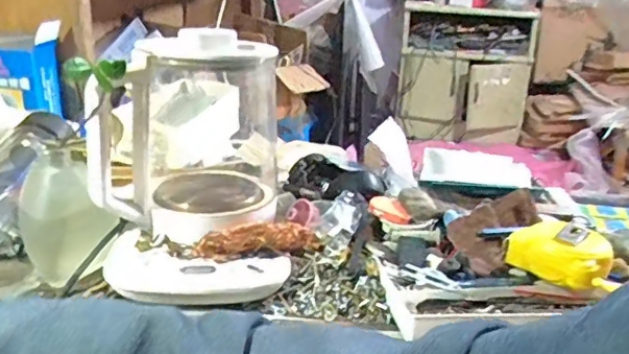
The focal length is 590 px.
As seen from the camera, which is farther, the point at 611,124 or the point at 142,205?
the point at 611,124

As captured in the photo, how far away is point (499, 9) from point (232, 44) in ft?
7.713

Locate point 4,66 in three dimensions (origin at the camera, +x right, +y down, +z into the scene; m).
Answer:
(-0.488, -0.174, 0.942)

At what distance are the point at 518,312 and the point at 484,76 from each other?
2.349m

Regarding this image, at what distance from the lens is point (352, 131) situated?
2.664 m

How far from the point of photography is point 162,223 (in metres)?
0.579

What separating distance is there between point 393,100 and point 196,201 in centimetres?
222.7

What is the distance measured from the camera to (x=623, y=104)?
237.7cm

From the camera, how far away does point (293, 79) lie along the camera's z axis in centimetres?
198.1

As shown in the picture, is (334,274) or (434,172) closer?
(334,274)

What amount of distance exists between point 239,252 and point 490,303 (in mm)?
231

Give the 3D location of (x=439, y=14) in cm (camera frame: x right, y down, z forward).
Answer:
(57.4, -74.6, 271.7)

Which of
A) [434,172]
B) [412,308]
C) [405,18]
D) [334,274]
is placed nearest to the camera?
[412,308]

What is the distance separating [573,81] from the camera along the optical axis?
2717 mm

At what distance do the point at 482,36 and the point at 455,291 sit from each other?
2.462 metres

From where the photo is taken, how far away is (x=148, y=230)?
1.930 ft

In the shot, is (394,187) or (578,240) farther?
(394,187)

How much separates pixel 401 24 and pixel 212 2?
1347 millimetres

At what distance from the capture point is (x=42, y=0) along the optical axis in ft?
3.291

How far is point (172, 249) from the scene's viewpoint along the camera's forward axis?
0.567 meters

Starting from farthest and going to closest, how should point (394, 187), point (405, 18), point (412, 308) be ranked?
point (405, 18) > point (394, 187) > point (412, 308)

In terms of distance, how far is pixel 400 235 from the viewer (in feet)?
1.954

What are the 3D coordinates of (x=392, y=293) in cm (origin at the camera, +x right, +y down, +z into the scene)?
(7.0, 10.4, 52.7)
